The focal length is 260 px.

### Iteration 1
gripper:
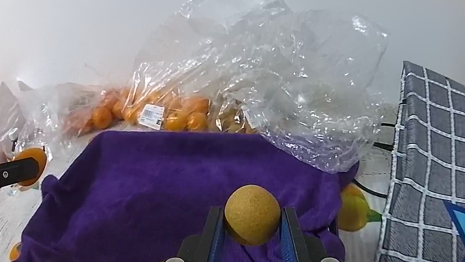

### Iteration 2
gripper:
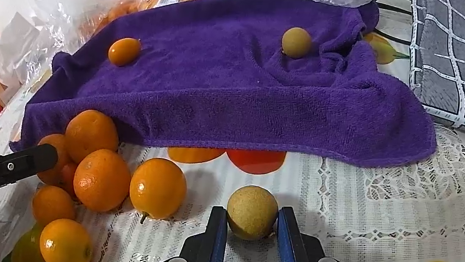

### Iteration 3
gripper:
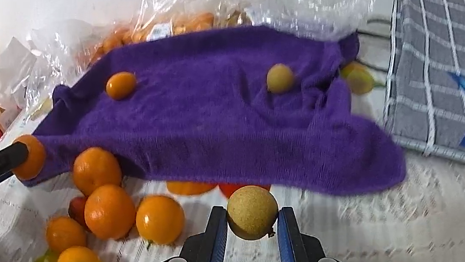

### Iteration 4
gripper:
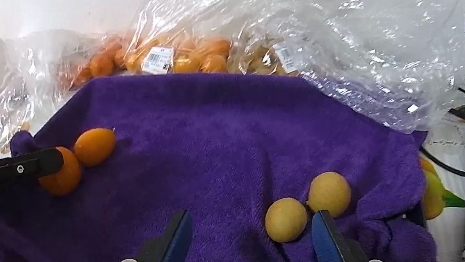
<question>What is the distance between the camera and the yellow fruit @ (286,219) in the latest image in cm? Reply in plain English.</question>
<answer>Approximately 13.9 centimetres.</answer>
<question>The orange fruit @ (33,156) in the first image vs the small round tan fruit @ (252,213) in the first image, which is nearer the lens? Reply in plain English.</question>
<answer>The small round tan fruit is the nearer one.</answer>
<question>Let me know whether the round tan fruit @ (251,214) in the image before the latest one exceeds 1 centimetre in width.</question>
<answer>yep</answer>
